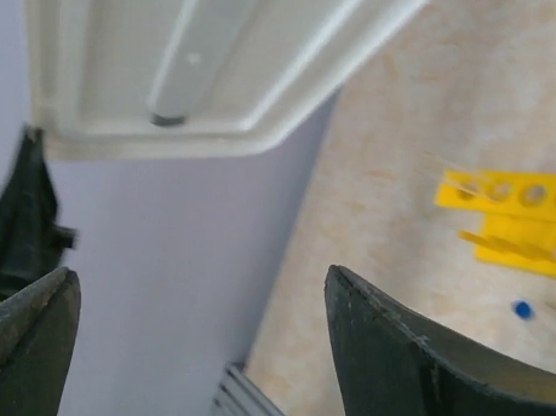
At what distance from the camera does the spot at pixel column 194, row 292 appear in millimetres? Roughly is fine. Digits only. 873
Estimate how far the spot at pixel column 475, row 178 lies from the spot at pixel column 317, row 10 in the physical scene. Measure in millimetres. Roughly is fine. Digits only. 257
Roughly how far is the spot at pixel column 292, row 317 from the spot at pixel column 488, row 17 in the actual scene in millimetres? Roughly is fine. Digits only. 494
